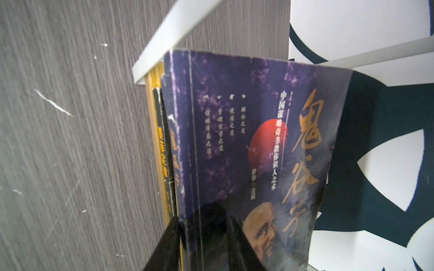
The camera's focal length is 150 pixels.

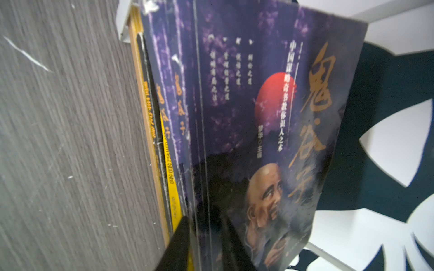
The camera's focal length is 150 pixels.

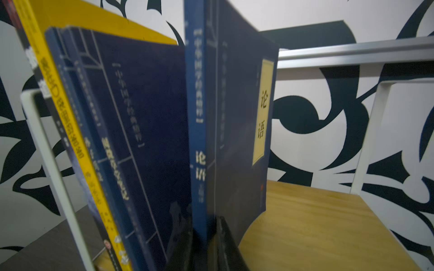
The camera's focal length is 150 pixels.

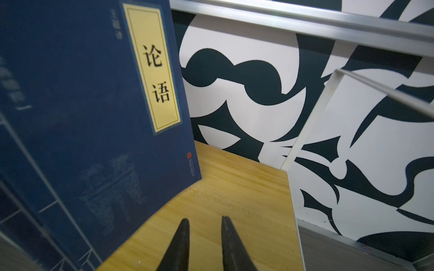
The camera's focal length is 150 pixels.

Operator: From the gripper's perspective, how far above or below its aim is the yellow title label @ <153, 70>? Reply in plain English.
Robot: That's 3.0 inches up, gripper frame.
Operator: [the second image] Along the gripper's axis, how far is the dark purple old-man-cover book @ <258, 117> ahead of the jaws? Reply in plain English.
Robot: 0.6 inches more.
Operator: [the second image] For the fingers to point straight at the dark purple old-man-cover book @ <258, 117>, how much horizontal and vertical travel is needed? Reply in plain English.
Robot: Shift it 1.0 inches to the right and 2.3 inches up.
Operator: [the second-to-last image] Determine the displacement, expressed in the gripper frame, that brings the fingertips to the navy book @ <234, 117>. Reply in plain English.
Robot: Estimate: 0.6 inches to the right, 2.2 inches up and 1.1 inches forward.
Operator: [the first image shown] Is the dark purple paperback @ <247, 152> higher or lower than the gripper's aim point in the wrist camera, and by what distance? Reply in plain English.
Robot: Go 1.7 inches up.
